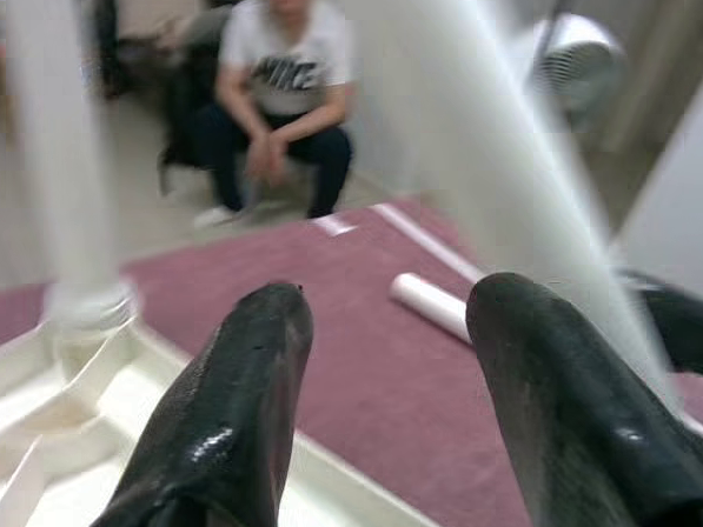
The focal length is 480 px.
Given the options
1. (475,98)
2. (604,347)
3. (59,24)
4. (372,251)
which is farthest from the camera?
(372,251)

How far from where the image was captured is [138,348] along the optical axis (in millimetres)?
356

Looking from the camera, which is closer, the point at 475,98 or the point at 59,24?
the point at 475,98

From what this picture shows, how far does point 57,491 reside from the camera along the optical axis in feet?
0.921

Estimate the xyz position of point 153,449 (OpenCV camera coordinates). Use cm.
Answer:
(-2.5, 2.4, 6.1)

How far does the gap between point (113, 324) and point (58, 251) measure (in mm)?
64

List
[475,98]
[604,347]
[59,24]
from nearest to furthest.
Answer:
[604,347], [475,98], [59,24]

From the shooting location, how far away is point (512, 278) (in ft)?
0.313

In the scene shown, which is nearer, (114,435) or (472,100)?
(472,100)

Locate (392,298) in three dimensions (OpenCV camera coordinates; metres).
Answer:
(0.045, 0.039, 0.522)

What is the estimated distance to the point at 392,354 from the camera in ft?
1.474

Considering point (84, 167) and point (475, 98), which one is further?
point (84, 167)

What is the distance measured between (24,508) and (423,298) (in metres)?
0.358

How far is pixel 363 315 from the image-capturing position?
49.0 cm

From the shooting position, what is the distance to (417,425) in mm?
382

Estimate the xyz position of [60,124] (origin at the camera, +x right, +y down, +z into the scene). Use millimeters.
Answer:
(-181, -87, 296)

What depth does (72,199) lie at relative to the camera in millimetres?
317

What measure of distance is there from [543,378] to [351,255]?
51.5 cm

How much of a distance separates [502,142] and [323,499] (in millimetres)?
257

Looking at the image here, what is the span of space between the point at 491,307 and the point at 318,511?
26.3 cm

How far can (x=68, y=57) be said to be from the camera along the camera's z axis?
279 millimetres

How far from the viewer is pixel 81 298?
34.5 cm
